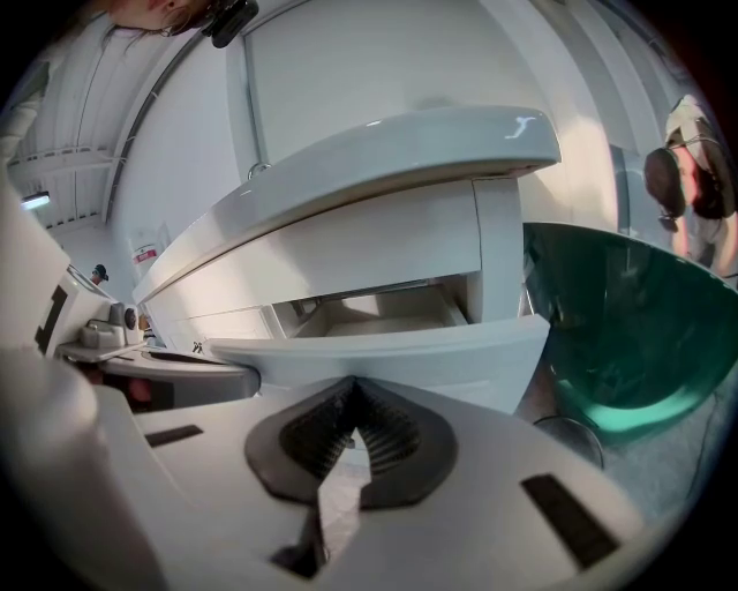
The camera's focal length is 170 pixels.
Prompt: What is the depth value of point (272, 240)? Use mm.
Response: 185 mm.

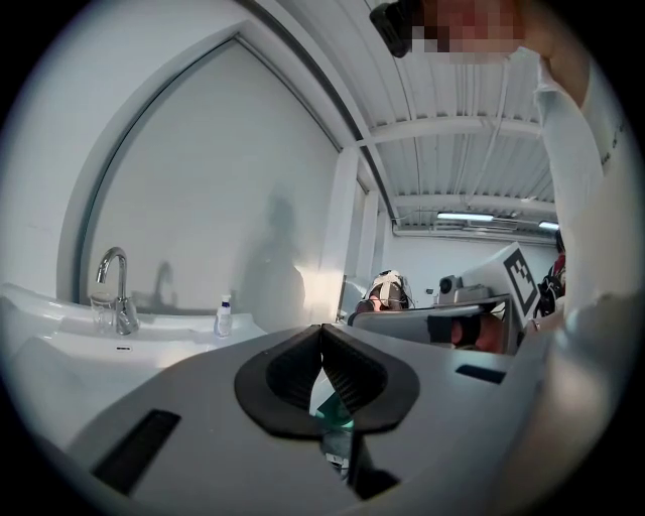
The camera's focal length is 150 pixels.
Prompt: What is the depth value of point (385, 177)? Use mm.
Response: 2076 mm.

